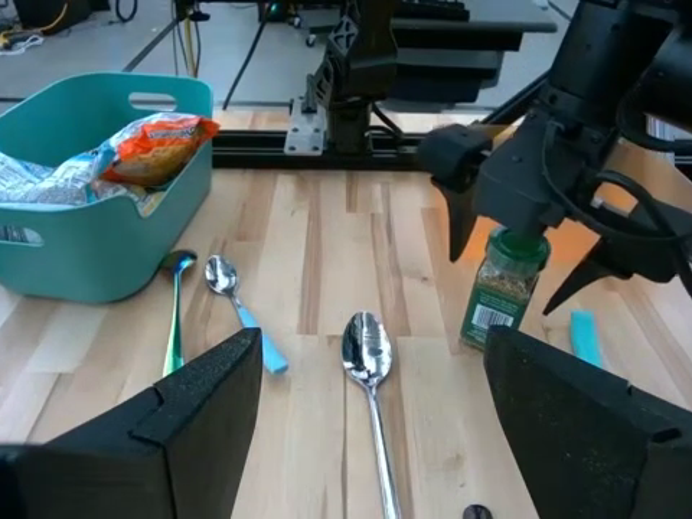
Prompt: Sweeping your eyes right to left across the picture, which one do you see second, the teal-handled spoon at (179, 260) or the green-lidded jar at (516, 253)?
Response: The teal-handled spoon

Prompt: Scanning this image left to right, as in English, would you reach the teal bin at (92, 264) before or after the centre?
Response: Before

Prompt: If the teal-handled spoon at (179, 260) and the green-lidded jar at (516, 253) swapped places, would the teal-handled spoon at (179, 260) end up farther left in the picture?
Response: No

